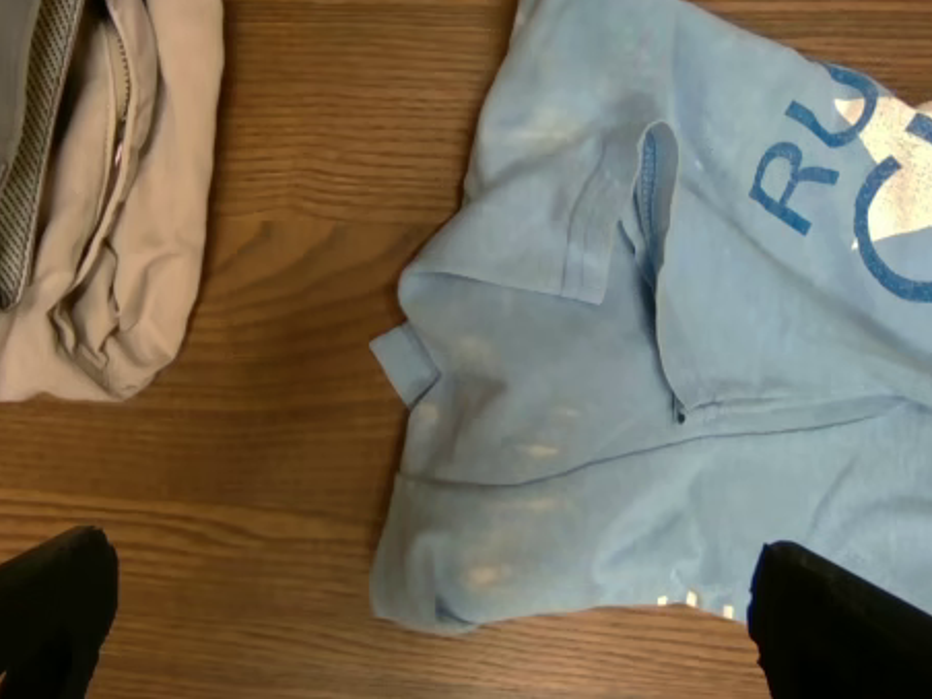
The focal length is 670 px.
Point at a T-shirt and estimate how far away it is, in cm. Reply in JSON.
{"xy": [739, 349], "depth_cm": 25.2}
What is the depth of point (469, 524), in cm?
26.1
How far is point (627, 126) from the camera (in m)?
0.248
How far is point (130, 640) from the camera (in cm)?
29.3
